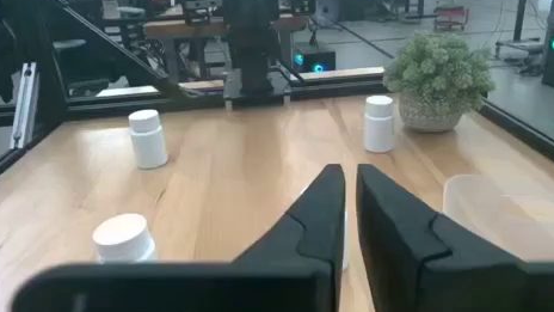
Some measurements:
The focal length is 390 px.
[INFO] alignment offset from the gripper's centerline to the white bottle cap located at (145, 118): Left 23cm / down 11cm
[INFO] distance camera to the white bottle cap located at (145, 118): 49cm
